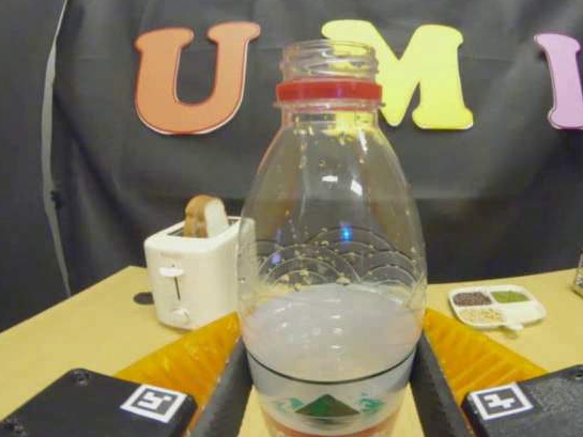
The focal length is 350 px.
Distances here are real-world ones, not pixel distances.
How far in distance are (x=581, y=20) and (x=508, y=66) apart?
35.0cm

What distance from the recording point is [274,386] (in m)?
0.106

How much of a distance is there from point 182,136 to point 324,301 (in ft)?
2.301

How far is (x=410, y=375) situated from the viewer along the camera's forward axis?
11.5 cm

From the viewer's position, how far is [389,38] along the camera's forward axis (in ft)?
2.113

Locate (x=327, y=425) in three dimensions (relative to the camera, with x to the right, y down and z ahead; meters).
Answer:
(0.010, 0.086, 0.104)

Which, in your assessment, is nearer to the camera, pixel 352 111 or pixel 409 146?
pixel 352 111

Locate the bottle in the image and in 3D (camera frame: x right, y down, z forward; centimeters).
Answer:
(331, 282), at (1.0, 2.0, 9.4)

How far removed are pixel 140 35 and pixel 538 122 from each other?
0.980 meters

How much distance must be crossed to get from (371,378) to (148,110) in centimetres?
77.8

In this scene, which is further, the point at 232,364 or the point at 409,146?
the point at 409,146

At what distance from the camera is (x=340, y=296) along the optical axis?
0.094 metres

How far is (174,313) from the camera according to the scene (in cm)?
47.0

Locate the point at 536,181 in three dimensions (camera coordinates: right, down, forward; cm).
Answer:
(55.3, -8.2, 65.3)

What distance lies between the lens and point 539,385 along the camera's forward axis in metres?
0.066

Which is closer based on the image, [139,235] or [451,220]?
[451,220]

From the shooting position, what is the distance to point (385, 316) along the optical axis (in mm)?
96

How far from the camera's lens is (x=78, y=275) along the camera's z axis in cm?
81.2
